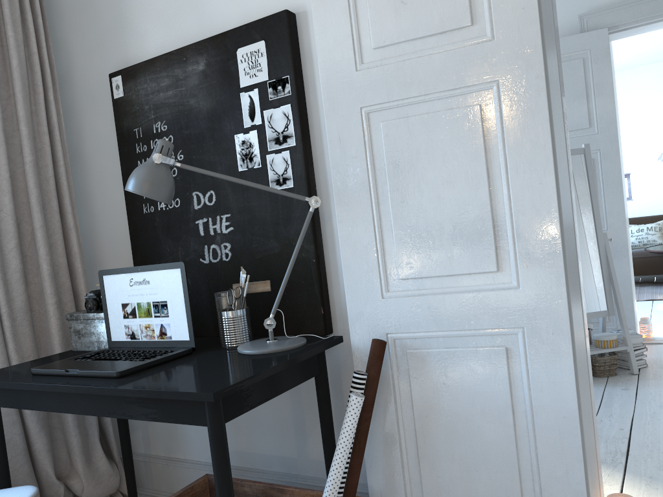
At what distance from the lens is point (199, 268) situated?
2.33 meters

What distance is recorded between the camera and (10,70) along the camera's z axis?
2467 mm

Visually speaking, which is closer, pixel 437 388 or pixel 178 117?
pixel 437 388

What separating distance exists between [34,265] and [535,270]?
204 cm

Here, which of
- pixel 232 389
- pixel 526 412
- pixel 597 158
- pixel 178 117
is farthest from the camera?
pixel 597 158

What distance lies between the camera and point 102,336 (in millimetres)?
2202

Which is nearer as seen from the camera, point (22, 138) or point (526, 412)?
point (526, 412)

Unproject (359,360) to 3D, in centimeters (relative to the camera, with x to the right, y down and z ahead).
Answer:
(9, 33, 187)

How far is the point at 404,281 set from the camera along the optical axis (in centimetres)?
180

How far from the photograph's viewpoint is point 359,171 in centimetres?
182

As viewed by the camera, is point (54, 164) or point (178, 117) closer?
point (178, 117)

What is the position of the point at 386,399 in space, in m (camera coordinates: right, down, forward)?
(0.18, 0.45, 1.85)

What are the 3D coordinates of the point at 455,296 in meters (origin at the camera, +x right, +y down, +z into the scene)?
(0.38, 0.11, 1.74)

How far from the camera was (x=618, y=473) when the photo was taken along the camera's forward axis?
92.0 inches

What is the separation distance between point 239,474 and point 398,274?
1.19 meters

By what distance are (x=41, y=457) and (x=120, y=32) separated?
6.00ft

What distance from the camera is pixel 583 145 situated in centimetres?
378

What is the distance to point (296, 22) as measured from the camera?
206cm

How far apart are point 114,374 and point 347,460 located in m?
0.73

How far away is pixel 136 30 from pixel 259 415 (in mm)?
1708

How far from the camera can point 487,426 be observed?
5.70 feet

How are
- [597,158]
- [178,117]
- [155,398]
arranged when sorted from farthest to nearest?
[597,158] > [178,117] > [155,398]

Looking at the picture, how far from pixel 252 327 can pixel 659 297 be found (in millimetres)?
5466
